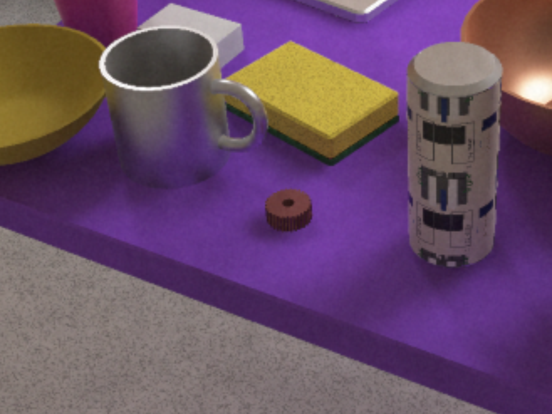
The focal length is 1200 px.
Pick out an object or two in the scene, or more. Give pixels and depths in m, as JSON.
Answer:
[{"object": "can", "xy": [453, 153], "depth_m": 0.674}, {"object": "mug", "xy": [177, 116], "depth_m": 0.783}]

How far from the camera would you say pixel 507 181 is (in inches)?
31.31

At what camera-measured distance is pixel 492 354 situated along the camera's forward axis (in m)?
0.677

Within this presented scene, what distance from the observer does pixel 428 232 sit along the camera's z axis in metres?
0.719

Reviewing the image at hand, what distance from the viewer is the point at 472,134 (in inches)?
26.27

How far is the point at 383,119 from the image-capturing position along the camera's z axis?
841 millimetres

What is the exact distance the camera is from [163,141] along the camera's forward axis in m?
0.794

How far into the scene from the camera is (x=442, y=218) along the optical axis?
70.7cm

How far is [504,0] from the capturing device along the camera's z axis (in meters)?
0.853

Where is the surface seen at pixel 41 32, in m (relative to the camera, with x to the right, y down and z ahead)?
(-0.178, -0.132, 0.919)
